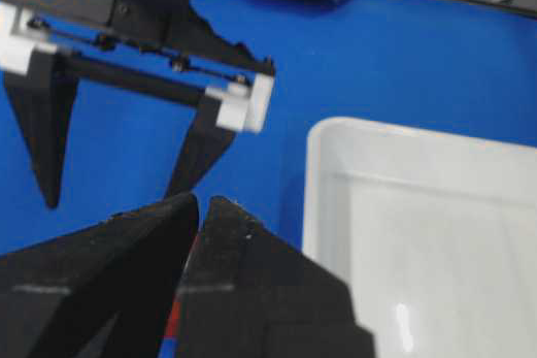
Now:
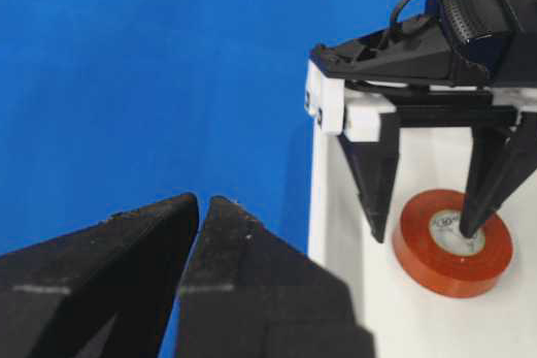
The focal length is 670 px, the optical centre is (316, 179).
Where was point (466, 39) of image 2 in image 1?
moved
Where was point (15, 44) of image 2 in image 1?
hidden
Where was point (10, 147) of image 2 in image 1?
[13, 201]
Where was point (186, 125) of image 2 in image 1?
hidden
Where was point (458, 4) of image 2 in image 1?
moved
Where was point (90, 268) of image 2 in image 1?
on the gripper
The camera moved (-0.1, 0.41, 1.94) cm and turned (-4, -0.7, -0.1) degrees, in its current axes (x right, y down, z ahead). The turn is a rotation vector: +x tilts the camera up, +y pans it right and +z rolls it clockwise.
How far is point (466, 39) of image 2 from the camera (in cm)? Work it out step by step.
Match in image 1: it moved, so can't triangulate
Depth by eye ≈ 28.2 cm
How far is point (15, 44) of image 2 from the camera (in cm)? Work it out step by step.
Match in image 1: hidden, so can't triangulate
Depth by eye ≈ 48.0 cm
